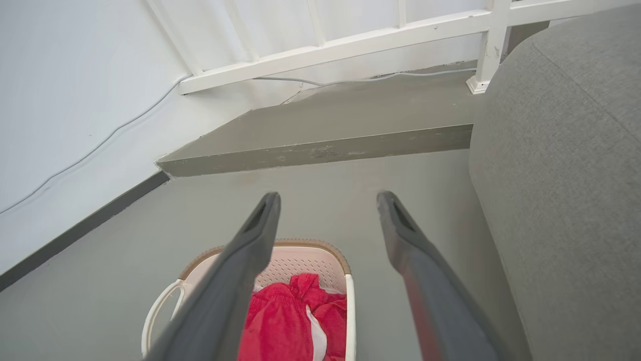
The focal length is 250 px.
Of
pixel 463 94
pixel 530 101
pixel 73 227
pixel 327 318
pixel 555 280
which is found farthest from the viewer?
pixel 73 227

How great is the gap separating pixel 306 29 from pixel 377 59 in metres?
0.255

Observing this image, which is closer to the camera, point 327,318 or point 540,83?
point 540,83

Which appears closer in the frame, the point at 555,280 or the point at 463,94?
the point at 555,280

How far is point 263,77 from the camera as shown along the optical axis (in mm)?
728

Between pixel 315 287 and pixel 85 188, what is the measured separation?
0.788 metres

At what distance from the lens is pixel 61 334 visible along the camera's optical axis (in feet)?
1.749

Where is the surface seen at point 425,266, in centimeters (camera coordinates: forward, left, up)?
(7.3, -3.2, -2.7)

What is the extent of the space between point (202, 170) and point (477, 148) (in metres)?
0.768

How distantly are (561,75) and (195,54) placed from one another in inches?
31.90

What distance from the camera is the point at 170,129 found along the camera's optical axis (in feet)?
2.572

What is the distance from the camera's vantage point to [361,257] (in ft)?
1.566

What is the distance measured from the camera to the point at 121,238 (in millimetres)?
713

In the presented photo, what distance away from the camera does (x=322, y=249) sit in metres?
0.366

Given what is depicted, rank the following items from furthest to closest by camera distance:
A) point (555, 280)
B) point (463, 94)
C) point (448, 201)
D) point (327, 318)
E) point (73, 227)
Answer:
point (73, 227), point (463, 94), point (448, 201), point (327, 318), point (555, 280)

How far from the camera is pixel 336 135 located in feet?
2.122

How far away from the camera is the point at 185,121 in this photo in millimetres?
800

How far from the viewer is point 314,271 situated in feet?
1.378

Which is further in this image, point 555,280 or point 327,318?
point 327,318

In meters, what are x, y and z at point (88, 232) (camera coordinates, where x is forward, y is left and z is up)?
(0.779, 0.769, -0.182)

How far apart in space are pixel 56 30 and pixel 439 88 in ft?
3.147

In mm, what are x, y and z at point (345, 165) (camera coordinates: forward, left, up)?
(665, -67, 34)

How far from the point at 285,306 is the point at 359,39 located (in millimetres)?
578
